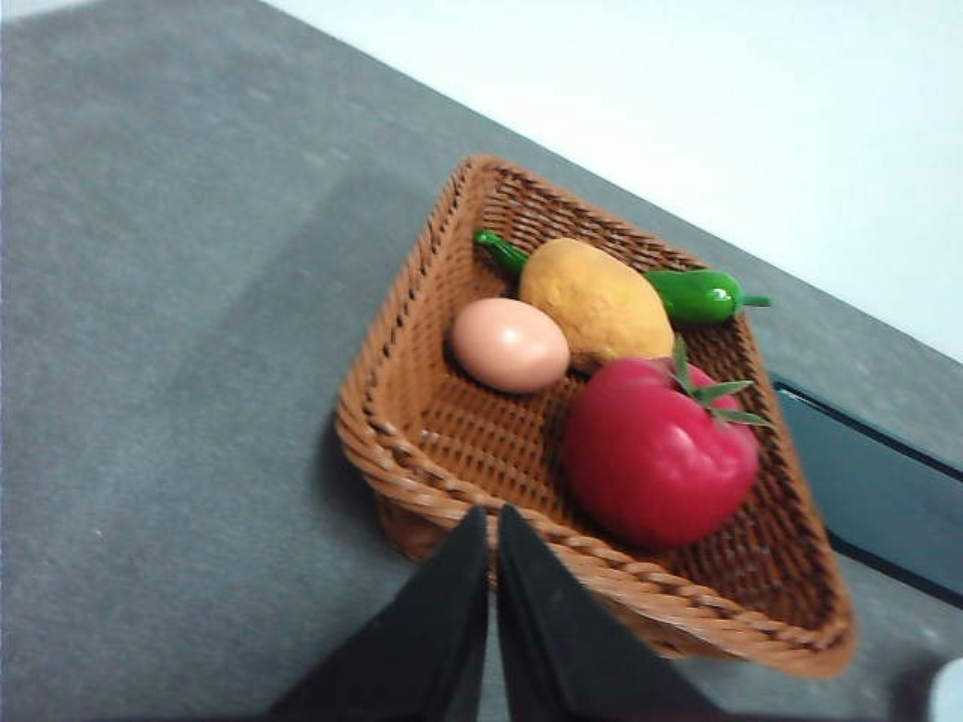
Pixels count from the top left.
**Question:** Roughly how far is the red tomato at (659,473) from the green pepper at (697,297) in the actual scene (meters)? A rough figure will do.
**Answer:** roughly 0.18 m

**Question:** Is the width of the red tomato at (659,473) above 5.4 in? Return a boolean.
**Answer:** false

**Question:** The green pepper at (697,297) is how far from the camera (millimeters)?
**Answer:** roughly 402 mm

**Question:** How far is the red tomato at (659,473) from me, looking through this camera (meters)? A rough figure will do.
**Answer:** roughly 0.26 m

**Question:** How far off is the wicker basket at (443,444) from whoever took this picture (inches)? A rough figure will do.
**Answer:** roughly 12 in

